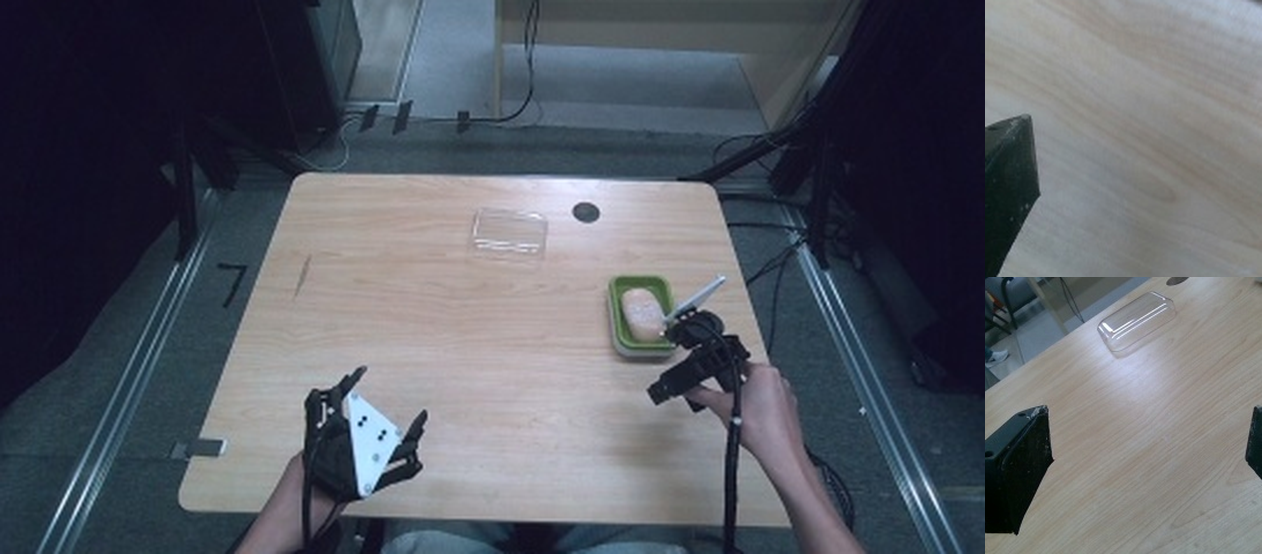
- measured depth of the point at (1084,50): 15.5cm
- depth of the point at (1257,175): 15.8cm
- sensor-to-point at (987,2) distance: 15.5cm
- the point at (1170,178) z-depth: 16.3cm
